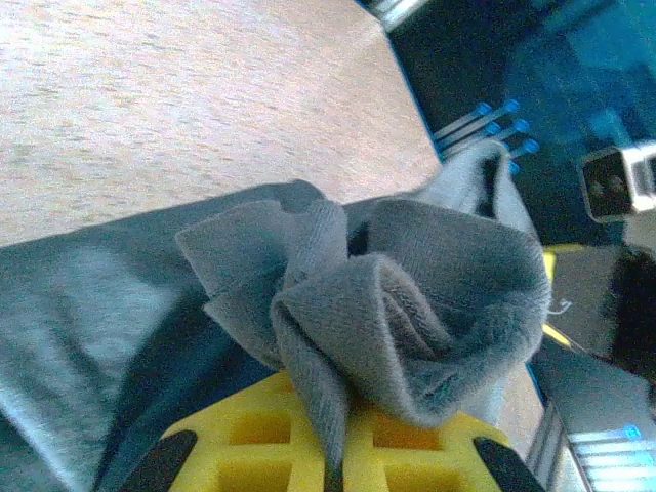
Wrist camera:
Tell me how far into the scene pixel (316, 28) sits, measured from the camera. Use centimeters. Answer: Approx. 48.6 centimeters
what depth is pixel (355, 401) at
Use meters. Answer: Approx. 0.072 meters
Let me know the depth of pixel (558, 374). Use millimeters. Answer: Approx. 615 millimeters
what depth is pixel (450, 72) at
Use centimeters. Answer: Approx. 69.0 centimeters
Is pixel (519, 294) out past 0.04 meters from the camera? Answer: Yes
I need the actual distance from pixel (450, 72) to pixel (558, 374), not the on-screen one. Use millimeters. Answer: Approx. 528 millimeters
